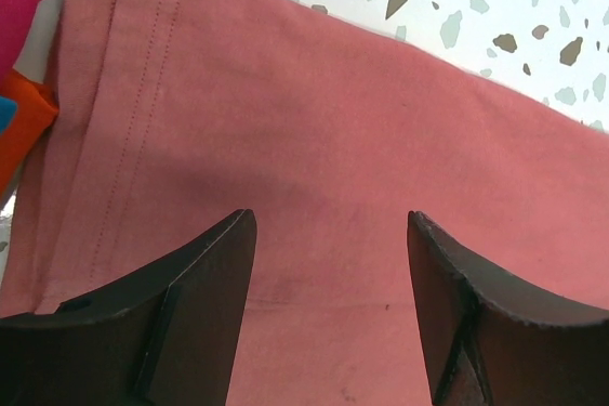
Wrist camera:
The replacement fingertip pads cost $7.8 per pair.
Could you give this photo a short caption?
Open gripper over a reddish cloth
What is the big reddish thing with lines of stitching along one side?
A piece of cloth
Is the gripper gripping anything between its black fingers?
No, the fingers are apart with nothing gripped between them.
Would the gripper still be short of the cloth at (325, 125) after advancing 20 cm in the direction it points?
no
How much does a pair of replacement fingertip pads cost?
$7.8
